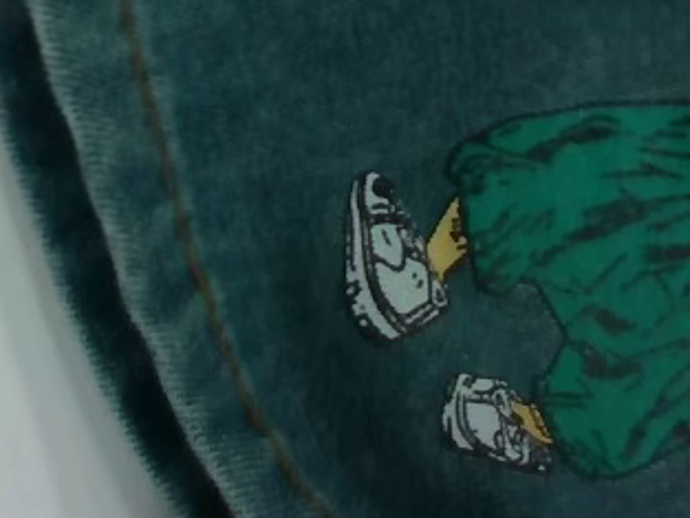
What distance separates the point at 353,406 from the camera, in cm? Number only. 19.7
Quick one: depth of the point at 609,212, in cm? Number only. 22.5
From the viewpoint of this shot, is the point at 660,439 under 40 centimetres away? Yes
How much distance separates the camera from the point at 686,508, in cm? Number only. 22.4
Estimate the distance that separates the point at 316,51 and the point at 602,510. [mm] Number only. 84
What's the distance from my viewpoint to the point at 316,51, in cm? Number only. 19.7
